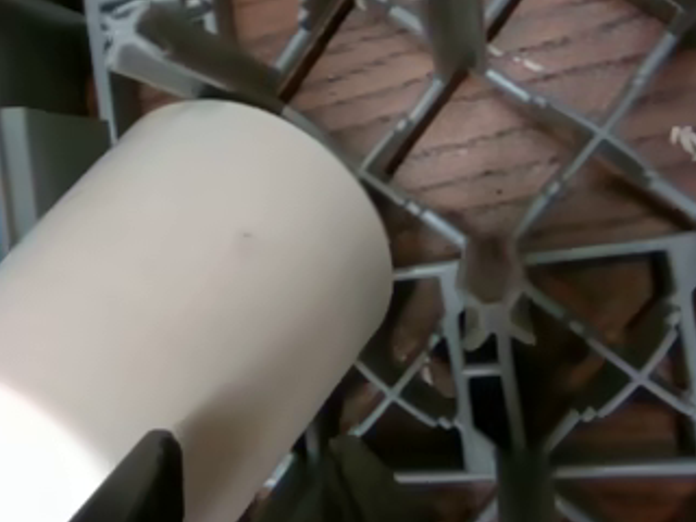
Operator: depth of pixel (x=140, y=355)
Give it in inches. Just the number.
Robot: 4
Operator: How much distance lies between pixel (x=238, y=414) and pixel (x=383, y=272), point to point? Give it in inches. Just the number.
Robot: 2
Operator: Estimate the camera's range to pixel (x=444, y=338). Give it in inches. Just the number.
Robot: 7
